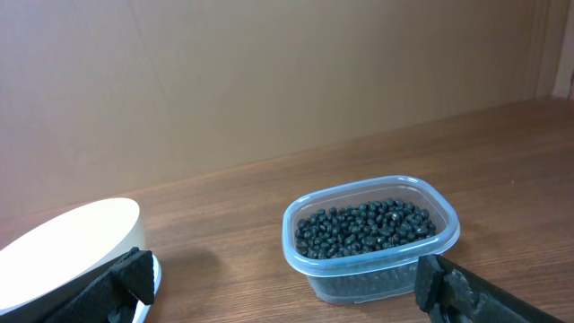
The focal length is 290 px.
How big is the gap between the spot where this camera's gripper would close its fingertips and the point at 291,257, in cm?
17.7

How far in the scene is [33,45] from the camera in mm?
525

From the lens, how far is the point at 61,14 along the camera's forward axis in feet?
1.653

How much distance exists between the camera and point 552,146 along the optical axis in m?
0.434

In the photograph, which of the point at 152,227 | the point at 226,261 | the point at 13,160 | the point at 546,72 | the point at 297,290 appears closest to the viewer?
the point at 297,290

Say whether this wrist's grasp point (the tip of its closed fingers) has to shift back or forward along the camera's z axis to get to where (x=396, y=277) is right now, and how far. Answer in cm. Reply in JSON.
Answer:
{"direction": "forward", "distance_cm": 16.1}

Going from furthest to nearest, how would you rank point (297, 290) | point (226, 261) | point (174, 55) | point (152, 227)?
point (174, 55)
point (152, 227)
point (226, 261)
point (297, 290)

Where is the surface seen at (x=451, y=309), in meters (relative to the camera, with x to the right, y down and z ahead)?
(0.047, 0.041, 0.080)

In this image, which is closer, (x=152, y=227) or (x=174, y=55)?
(x=152, y=227)

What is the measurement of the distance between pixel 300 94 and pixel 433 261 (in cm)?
51.7

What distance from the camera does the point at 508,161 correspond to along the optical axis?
0.429 m

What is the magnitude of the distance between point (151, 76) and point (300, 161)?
0.334 meters

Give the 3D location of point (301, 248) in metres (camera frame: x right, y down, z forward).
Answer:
(0.018, 0.088, 0.290)

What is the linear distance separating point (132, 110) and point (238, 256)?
389 mm

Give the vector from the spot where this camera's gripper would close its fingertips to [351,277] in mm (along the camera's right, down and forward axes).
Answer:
(59, 67, 158)

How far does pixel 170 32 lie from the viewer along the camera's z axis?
1.710ft

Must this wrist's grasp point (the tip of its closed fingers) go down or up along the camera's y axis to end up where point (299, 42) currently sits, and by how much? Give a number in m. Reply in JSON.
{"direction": "up", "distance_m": 0.253}

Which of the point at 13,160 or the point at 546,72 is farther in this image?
the point at 13,160

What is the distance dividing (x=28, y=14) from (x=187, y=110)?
30.6 centimetres

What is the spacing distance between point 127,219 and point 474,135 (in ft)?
1.903

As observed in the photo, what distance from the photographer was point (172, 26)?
51.6 centimetres

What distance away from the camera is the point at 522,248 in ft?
0.963

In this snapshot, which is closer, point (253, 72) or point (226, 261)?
point (226, 261)

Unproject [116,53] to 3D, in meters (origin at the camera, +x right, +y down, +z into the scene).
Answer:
(-0.311, -0.199, 0.534)

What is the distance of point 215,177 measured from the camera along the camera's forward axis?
24.56 inches

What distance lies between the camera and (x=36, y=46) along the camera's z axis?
1.724 feet

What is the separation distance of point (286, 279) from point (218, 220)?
0.607ft
